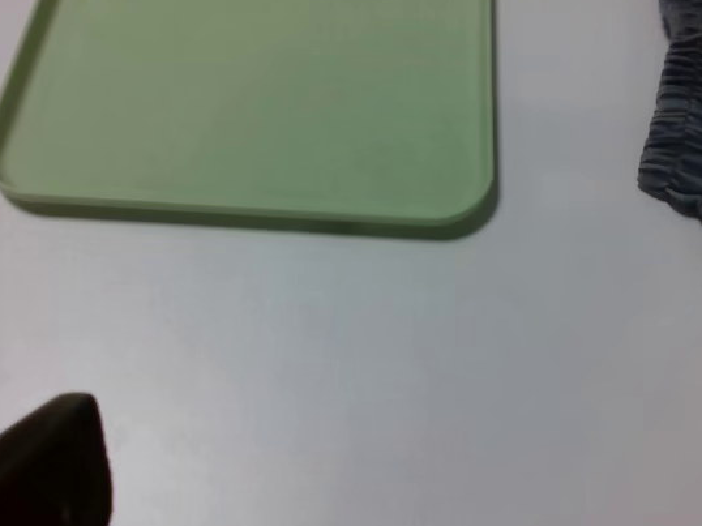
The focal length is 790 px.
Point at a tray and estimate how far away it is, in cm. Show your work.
Location: (251, 75)
Opposite edges: (5, 84), (493, 84)
Apparent span = 493 - 5 = 488 px
Real span ≈ 26.5 cm
Depth = focal length * real span / apparent span = 790 * 26.5 / 488 = 42.9 cm
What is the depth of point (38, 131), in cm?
42.4
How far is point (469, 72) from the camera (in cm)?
45.4
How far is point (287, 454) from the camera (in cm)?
34.6
